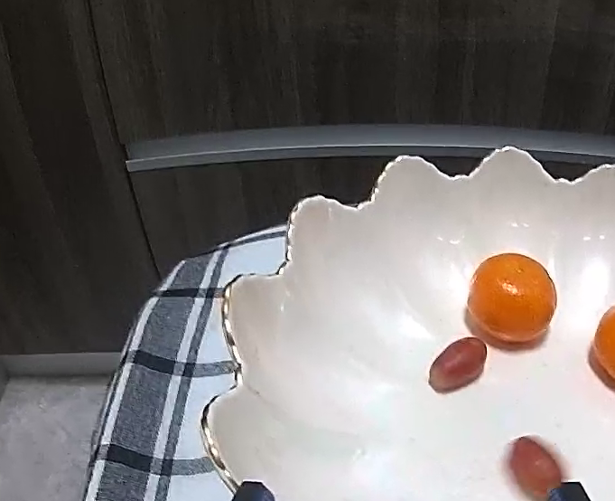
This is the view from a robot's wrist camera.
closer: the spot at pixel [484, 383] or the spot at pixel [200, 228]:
The spot at pixel [484, 383]
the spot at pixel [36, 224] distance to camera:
27.5 inches
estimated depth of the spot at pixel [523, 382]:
9.5 inches
